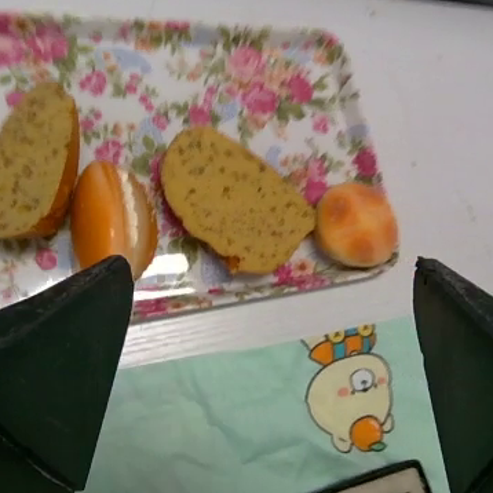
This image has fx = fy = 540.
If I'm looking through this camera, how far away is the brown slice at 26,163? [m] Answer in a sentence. The brown slice at 26,163 has a depth from the camera of 0.312 meters.
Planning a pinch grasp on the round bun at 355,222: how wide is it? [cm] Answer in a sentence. For the round bun at 355,222, the width is 6.3 centimeters.
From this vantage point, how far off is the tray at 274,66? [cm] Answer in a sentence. The distance from the camera to the tray at 274,66 is 44.5 centimeters.
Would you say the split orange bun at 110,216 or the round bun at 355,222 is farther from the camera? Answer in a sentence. In this photo, of the split orange bun at 110,216 and the round bun at 355,222, the more distant one is the round bun.
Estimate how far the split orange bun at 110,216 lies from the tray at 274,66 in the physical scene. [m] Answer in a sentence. As the crow flies, the tray at 274,66 to the split orange bun at 110,216 is 0.205 meters.
